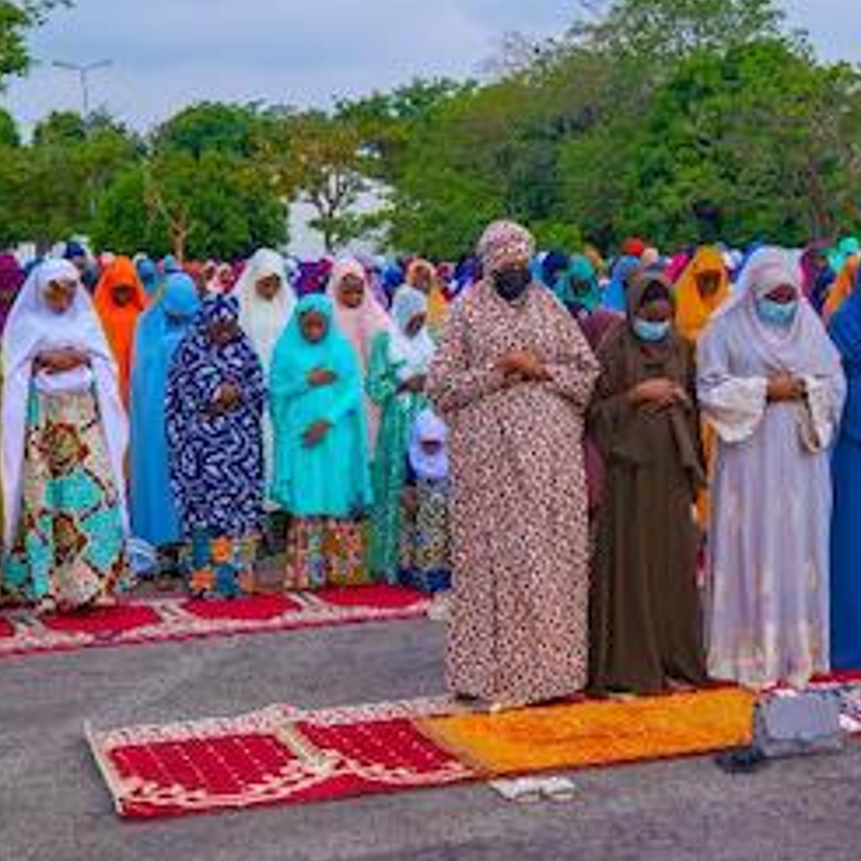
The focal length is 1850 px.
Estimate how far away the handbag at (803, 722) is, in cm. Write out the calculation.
Edge pixels: (752, 722), (844, 722)
Physical size ≈ 30.7 cm
Size in pixels = 844 - 752 = 92 px
Depth = focal length * physical size / size in pixels = 1850 * 30.7 / 92 = 617.3 cm
